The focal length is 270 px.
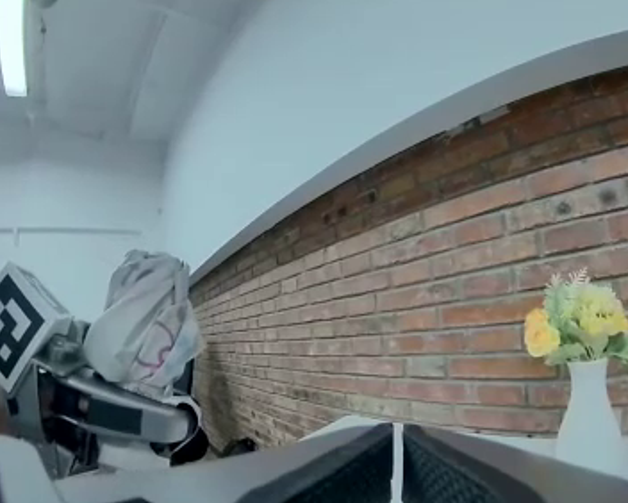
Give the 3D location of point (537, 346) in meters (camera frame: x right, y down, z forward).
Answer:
(0.263, 0.110, 0.234)

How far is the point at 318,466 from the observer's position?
0.07 m

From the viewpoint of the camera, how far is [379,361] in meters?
0.68

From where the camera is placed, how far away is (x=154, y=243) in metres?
2.88

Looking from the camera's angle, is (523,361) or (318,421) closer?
(523,361)

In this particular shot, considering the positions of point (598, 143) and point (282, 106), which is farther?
point (282, 106)

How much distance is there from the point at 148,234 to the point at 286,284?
8.121ft

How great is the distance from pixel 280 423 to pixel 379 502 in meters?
1.25

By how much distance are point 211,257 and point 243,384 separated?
705 millimetres

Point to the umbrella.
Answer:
[148,316]

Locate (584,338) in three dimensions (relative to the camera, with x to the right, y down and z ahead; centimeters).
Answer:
(32.6, 9.9, 21.0)

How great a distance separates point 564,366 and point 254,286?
4.031 ft

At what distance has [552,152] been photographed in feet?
1.24

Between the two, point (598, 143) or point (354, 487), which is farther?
point (598, 143)

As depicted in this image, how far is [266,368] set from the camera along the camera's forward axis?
1208 millimetres

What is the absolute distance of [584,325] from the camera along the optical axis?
21.3 cm

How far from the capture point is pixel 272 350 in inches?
45.75

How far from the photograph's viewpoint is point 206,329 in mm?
1990
